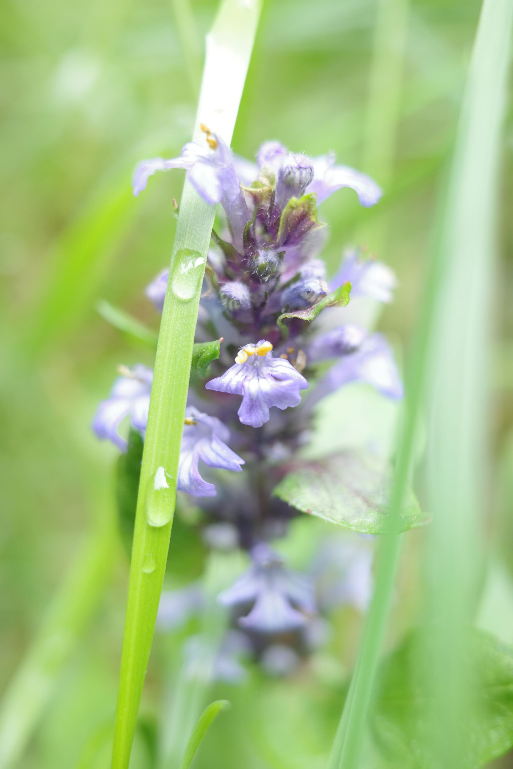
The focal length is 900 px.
I'd like to know the distance between the purple flower cluster at pixel 262,351 and the green bract at pixel 348,492. Roughly is fine. Tell me briefly.
Best guess: 2 centimetres.
Find the depth of the small water bead at pixel 159,499. Roughly is fine. Answer in a sentence.
It's roughly 8 centimetres from the lens.
Are the camera and point 191,538 less than 4 centimetres apart?
No
Less than 10 centimetres between the lens and the purple flower cluster at pixel 262,351?
Yes
